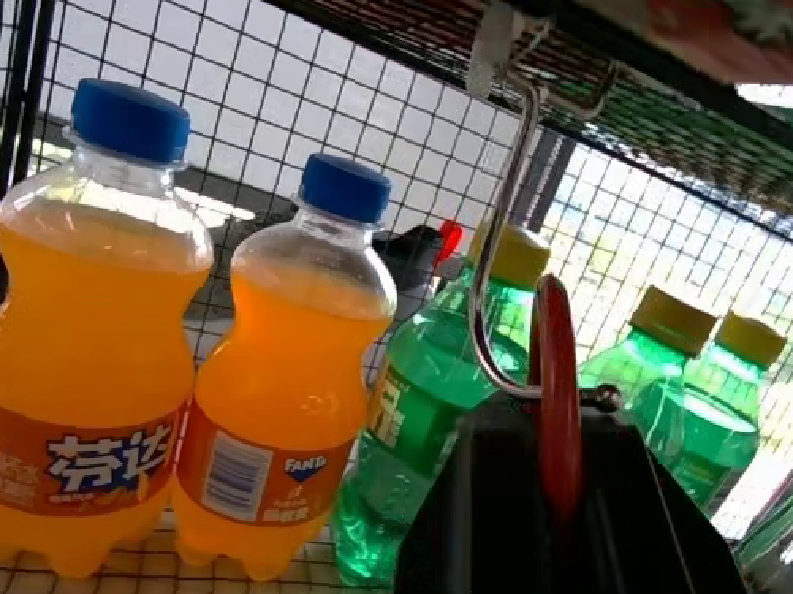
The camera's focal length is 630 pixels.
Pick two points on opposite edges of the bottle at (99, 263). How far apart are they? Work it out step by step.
Real span ≈ 15.6 cm
Edge pixels: (51, 567), (127, 87)
Apparent span = √((127 − 51)² + (567 − 87)²) = 486 px
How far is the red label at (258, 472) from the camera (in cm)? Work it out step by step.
Real span ≈ 5.6 cm
Edge pixels: (180, 453), (334, 491)
Apparent span = √((334 − 180)² + (491 − 453)²) = 159 px
Distance from the camera = focal length × real span ÷ apparent span = 630 × 5.6 ÷ 159 = 22.2 cm
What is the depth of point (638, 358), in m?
0.251
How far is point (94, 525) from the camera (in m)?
0.201
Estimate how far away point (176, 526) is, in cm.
24.5
